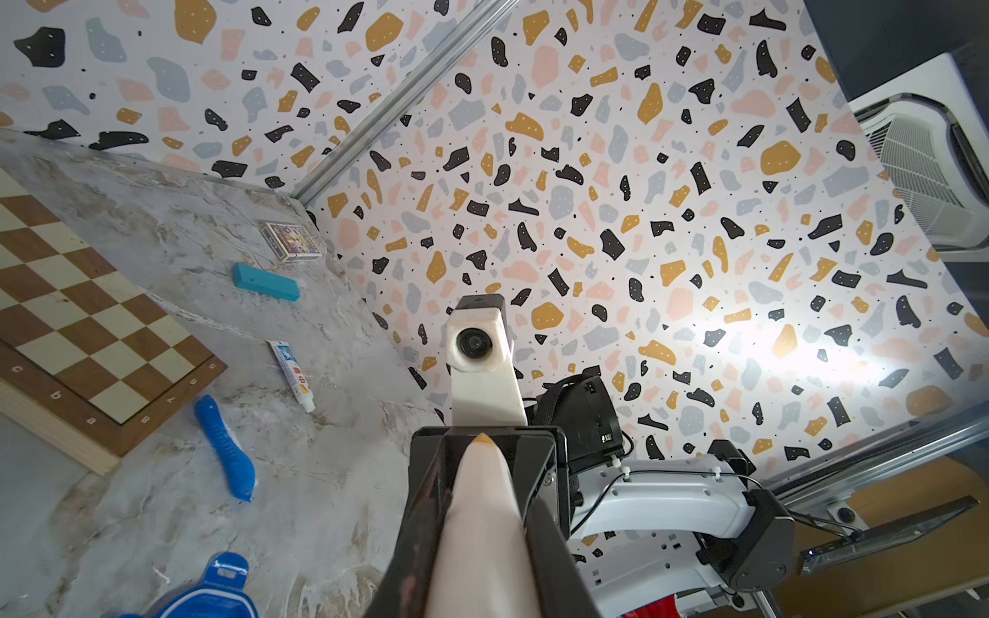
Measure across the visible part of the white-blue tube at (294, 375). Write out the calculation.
True size: about 10.2 cm
Opposite edges: (277, 341), (312, 411)
Apparent size = sqrt((312 - 277)^2 + (411 - 341)^2) = 78 px
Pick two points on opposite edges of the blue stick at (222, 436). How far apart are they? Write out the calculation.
True size: about 10.8 cm
Opposite edges: (204, 396), (251, 500)
Apparent size = sqrt((251 - 204)^2 + (500 - 396)^2) = 114 px
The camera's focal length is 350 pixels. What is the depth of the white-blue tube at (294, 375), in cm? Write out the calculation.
Depth = focal length * true size / apparent size = 350 * 10.2 / 78 = 45.8 cm
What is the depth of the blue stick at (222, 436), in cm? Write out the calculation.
Depth = focal length * true size / apparent size = 350 * 10.8 / 114 = 33.2 cm
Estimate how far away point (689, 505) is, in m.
0.334
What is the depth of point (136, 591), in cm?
25.2
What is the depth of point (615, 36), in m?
0.615
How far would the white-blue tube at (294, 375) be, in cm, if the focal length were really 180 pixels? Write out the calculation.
Depth = focal length * true size / apparent size = 180 * 10.2 / 78 = 23.5 cm
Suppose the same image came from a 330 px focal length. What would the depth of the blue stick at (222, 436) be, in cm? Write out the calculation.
Depth = focal length * true size / apparent size = 330 * 10.8 / 114 = 31.3 cm
